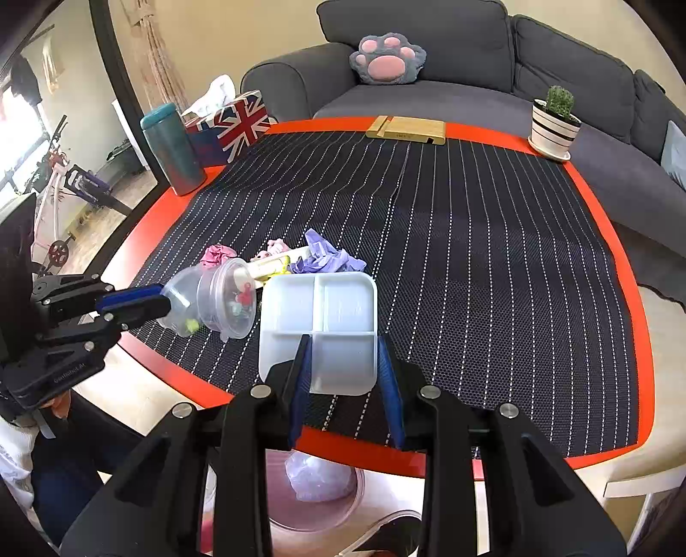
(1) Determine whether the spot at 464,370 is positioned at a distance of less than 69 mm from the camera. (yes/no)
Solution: no
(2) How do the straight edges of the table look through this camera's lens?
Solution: Curved, with wide-angle distortion
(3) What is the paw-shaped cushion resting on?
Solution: The paw-shaped cushion is on the grey sofa.
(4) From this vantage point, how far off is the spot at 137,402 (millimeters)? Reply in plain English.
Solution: The spot at 137,402 lies at roughly 641 mm from the camera.
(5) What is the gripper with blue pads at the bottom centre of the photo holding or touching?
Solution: It appears to be gripping a white four-compartment tray between its blue pads.
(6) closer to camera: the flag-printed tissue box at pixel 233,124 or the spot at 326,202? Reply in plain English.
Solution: Between the flag-printed tissue box at pixel 233,124 and the spot at 326,202, the one more in the foreground is the spot at 326,202.
